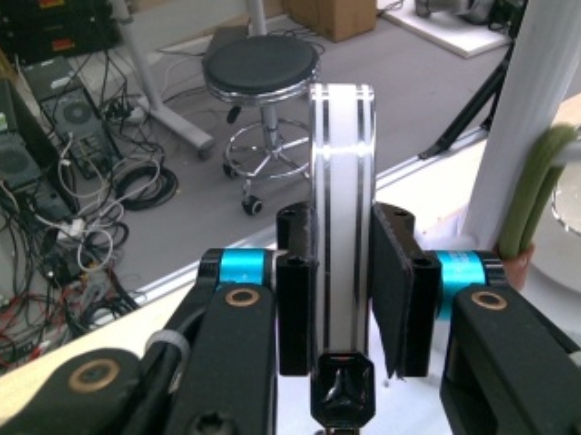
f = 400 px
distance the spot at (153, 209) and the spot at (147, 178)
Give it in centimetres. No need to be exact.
16
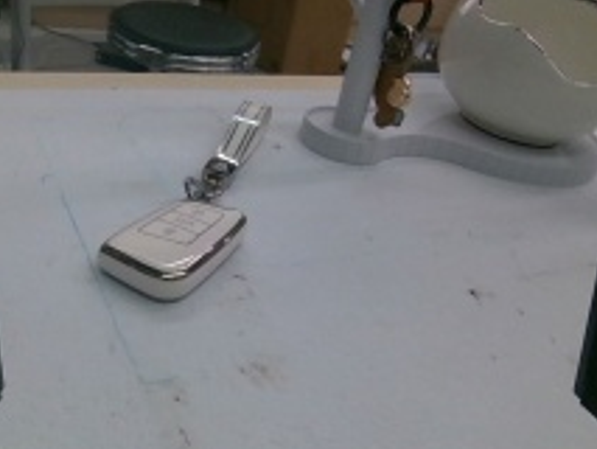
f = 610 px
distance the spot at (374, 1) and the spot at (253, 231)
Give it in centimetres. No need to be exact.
16
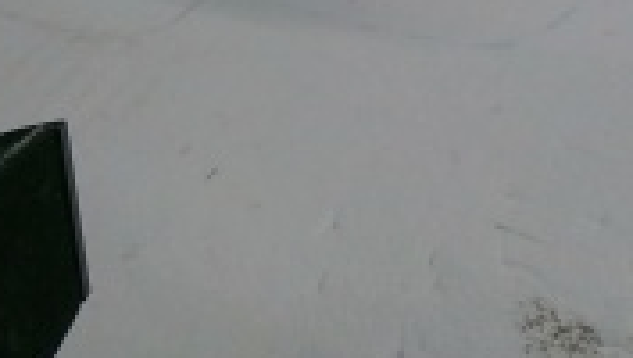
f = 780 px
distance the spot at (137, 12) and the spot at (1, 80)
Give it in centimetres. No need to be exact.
5
